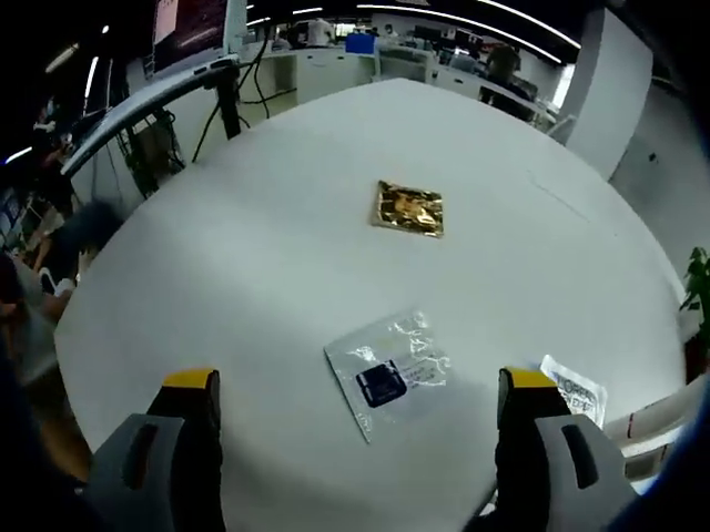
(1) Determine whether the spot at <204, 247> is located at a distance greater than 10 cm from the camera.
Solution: Yes.
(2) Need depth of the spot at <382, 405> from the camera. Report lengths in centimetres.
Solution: Around 11.2 cm.
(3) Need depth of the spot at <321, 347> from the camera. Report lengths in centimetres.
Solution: Around 13.0 cm.
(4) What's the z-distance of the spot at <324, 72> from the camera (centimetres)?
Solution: Around 178.2 cm.
